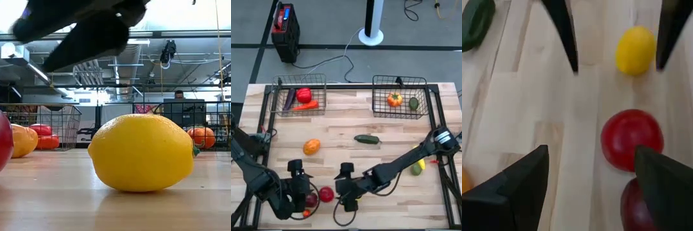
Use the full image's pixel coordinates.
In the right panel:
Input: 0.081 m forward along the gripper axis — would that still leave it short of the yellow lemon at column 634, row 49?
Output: Yep.
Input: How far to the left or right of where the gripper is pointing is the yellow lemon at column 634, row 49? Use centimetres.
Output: That's 6.6 cm right.
